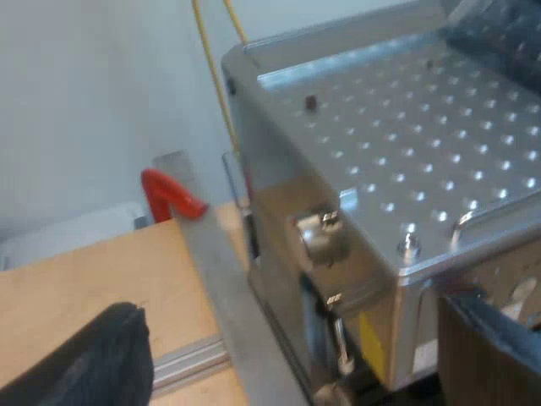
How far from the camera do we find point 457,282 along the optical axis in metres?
0.248

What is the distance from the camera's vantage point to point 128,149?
93.8 centimetres

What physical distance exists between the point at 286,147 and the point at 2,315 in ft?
1.742

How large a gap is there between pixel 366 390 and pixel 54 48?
26.84 inches

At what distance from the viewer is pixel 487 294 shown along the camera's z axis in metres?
0.267

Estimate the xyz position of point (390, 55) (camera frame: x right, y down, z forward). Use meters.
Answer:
(0.081, -0.116, 0.372)

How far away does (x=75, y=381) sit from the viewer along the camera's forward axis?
84 millimetres

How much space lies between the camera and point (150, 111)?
91.2 centimetres

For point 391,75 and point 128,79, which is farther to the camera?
point 128,79

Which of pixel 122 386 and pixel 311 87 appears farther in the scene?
pixel 311 87

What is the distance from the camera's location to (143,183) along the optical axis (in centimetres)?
73.0

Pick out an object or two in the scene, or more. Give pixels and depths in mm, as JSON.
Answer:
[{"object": "pale wooden table", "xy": [92, 271], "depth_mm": 710}]

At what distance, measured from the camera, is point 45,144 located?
88.8 centimetres

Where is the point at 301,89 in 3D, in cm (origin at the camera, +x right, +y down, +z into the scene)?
(1.6, -8.6, 34.8)

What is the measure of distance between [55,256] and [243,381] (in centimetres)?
38.6

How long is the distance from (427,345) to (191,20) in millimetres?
719

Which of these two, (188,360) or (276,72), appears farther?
(188,360)

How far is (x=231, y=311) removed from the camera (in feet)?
1.865
